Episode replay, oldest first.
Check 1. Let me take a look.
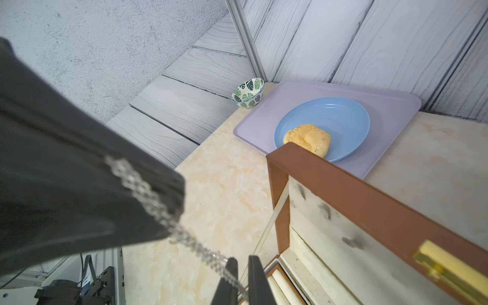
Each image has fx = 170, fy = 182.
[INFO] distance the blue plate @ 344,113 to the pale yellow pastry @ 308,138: 111 mm.
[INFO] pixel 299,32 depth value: 449 mm.
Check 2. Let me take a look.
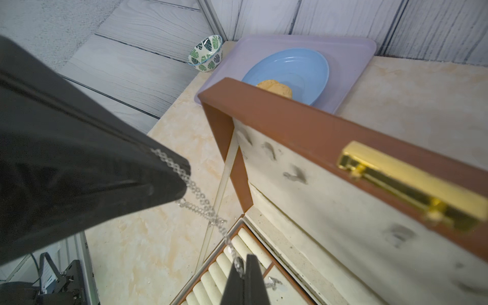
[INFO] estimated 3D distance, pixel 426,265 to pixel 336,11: 439 mm.
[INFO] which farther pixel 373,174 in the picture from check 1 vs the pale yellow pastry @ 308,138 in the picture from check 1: The pale yellow pastry @ 308,138 in the picture from check 1.
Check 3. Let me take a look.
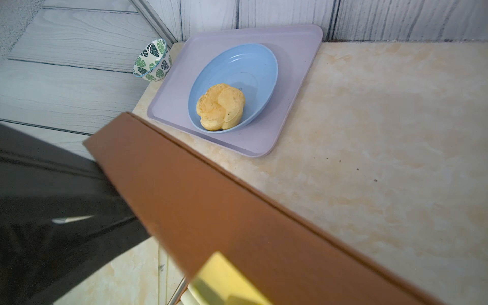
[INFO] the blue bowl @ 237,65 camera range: 366 mm.
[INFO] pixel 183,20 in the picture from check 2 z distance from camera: 531 mm.
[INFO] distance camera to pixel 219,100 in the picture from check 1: 637 mm.
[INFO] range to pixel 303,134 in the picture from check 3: 267 mm.
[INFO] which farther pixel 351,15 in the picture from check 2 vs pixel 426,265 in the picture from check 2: Pixel 351,15 in the picture from check 2.
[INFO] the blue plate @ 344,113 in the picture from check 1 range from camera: 387 mm.
